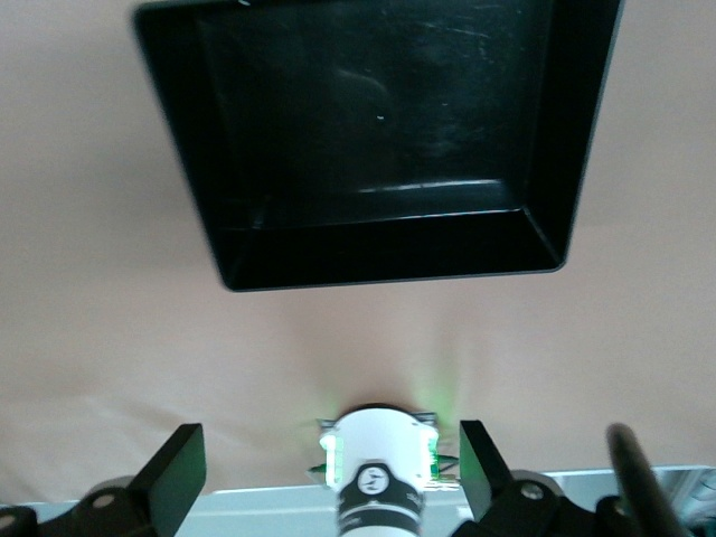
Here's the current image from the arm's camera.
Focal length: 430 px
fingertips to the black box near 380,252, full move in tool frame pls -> 1.3in right, 1.8in up, 11.1in forward
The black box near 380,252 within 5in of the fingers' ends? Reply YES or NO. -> NO
